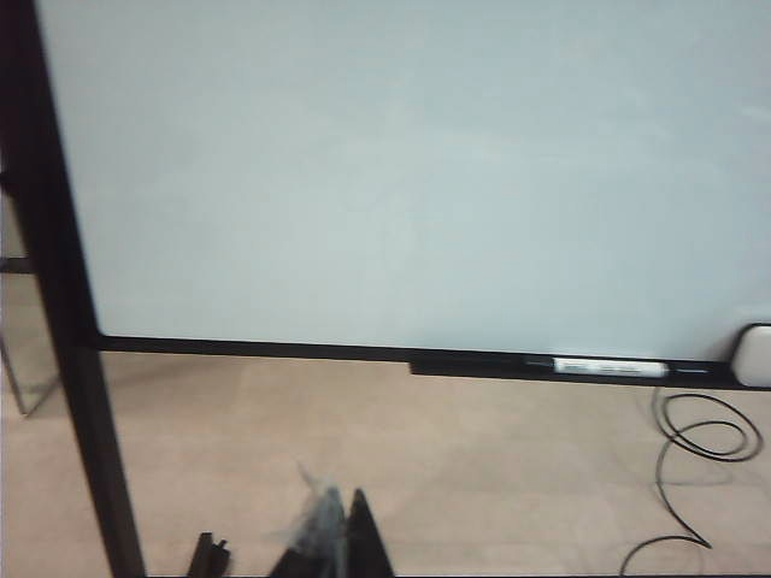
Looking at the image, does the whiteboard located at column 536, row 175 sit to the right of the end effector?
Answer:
yes
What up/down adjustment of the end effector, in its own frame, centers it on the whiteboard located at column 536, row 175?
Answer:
down: 57 mm
